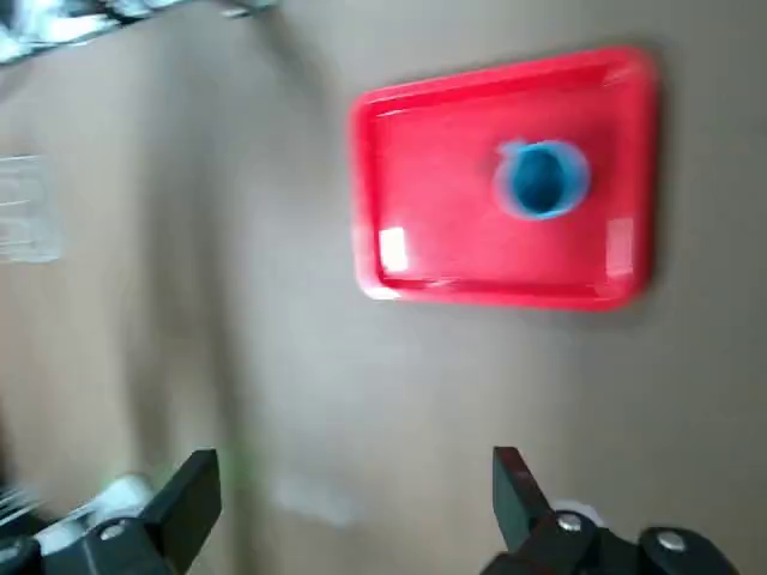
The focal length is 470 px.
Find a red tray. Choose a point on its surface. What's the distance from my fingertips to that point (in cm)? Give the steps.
Where the fingertips would meet: at (359, 452), depth ≈ 15.6 cm
Red tray: at (438, 238), depth ≈ 60.0 cm
Forward = object depth - fingertip depth = 60.0 - 15.6 = 44.4 cm
Right of the fingertips ≈ 7.7 cm
Down from the fingertips ≈ -12.0 cm
Distance = √(forward² + right² + down²) = √(44.4² + 7.7² + (-12.0)²) = 46.6 cm
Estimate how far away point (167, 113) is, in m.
0.79
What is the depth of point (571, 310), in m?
0.54
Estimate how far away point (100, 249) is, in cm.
96.1
